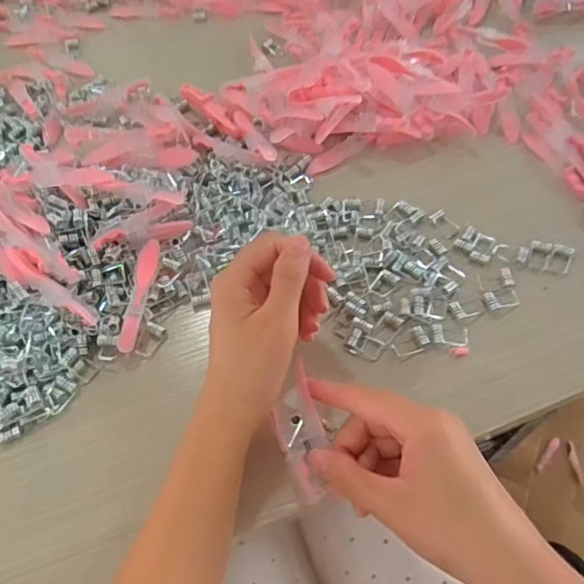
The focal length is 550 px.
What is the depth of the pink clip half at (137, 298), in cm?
36.6
